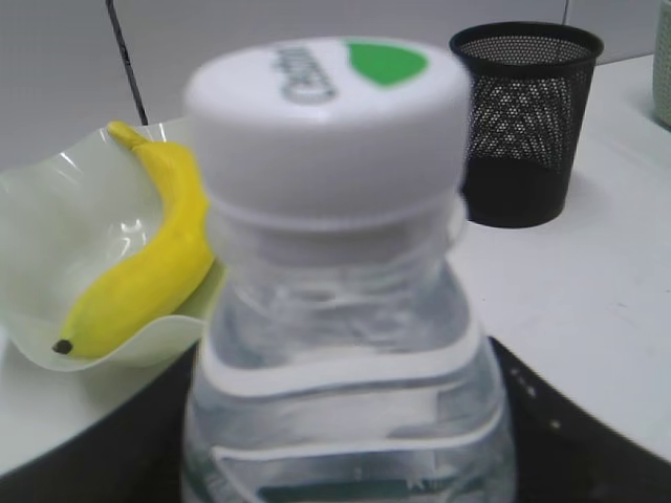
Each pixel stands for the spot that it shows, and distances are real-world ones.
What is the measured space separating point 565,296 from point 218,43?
305mm

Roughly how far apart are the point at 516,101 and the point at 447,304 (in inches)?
4.44

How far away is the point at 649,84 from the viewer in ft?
1.584

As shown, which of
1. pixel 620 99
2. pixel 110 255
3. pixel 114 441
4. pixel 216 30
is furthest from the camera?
pixel 620 99

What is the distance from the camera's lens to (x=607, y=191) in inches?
13.50

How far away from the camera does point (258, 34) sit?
406 millimetres

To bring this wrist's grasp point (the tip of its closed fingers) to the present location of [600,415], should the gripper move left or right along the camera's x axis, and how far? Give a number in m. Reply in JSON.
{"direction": "right", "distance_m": 0.104}

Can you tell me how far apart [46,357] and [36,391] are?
6.3cm

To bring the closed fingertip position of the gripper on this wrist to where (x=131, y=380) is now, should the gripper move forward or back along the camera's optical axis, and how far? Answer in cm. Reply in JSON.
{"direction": "forward", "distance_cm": 12.1}

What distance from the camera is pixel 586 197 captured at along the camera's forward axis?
339 mm

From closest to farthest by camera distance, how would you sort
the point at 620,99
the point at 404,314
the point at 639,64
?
the point at 404,314 < the point at 620,99 < the point at 639,64

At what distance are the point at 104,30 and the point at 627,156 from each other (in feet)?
1.268

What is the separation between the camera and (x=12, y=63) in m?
0.361

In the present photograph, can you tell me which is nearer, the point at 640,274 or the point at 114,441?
the point at 114,441

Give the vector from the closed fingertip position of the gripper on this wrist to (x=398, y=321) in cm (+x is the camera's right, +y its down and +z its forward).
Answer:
(2.9, 0.9, 13.7)

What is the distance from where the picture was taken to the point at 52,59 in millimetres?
368

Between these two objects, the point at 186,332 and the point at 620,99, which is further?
the point at 620,99

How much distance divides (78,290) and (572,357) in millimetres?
262

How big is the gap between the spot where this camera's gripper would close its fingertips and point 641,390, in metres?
0.163

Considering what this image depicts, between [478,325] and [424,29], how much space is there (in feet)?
0.967

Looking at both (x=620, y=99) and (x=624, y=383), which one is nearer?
(x=624, y=383)

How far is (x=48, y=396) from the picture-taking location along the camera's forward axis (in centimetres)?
23.8

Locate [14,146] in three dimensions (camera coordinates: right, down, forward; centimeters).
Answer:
(-24.1, -6.5, 39.0)

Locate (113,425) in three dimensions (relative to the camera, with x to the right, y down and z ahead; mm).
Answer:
(-34, 30, 79)

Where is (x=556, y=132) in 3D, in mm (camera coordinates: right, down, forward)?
(121, -55, 285)

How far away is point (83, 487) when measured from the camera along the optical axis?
0.206ft

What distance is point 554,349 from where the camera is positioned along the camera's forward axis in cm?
24.0
